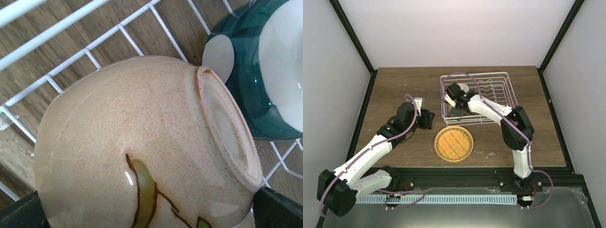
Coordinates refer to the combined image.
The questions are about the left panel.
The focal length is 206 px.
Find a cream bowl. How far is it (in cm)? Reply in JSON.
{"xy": [139, 135], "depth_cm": 6.6}
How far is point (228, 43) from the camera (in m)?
0.137
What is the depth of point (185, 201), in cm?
6.6
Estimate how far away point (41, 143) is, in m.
0.073
